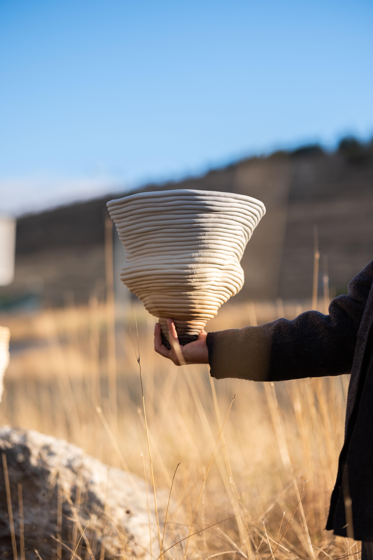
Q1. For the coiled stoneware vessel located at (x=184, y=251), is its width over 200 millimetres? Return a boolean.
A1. true

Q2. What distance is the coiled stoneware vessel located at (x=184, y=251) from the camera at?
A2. around 123.0 centimetres

